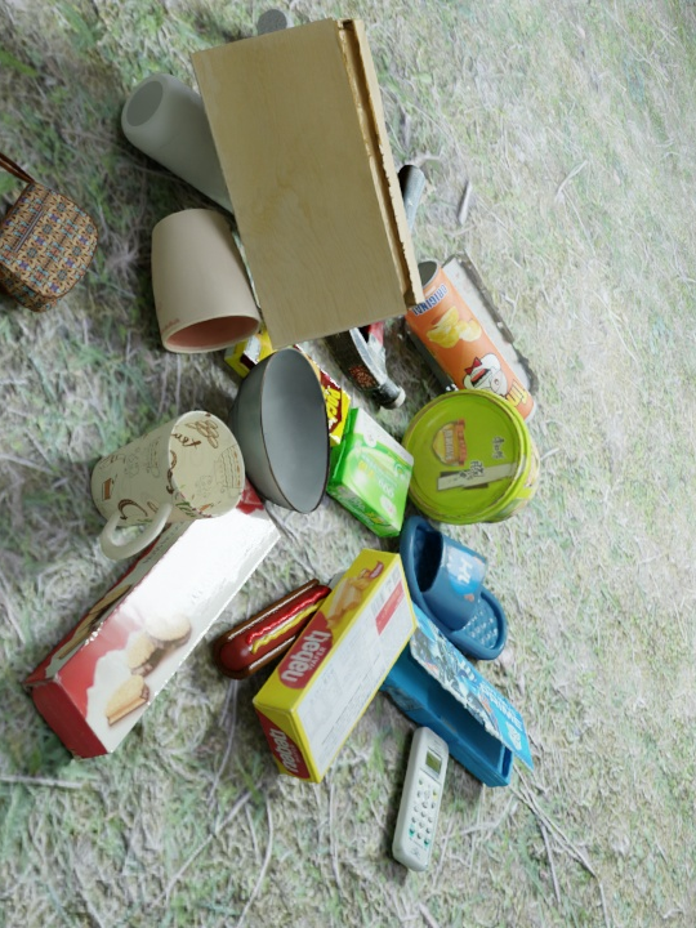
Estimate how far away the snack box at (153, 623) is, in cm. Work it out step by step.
Endpoints: (261, 502), (52, 731)
True span: about 23.9 cm
Span in pixels = sqrt((261 - 52)^2 + (731 - 502)^2) = 310 px
Focal length: about 1180 px
Distance = focal length * true span / span in pixels = 1180 * 23.9 / 310 = 91.0 cm
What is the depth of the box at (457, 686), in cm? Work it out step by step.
Endpoints: (410, 638), (533, 767)
True span: about 18.1 cm
Span in pixels = sqrt((533 - 410)^2 + (767 - 638)^2) = 178 px
Distance = focal length * true span / span in pixels = 1180 * 18.1 / 178 = 120.0 cm
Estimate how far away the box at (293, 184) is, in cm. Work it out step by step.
Endpoints: (274, 33), (353, 327)
True span: about 26.1 cm
Span in pixels = sqrt((353 - 274)^2 + (327 - 33)^2) = 304 px
Distance = focal length * true span / span in pixels = 1180 * 26.1 / 304 = 101.3 cm
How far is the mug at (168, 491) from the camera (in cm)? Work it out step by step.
Endpoints: (97, 510), (239, 445)
True span: about 11.7 cm
Span in pixels = sqrt((239 - 97)^2 + (510 - 445)^2) = 156 px
Distance = focal length * true span / span in pixels = 1180 * 11.7 / 156 = 88.5 cm
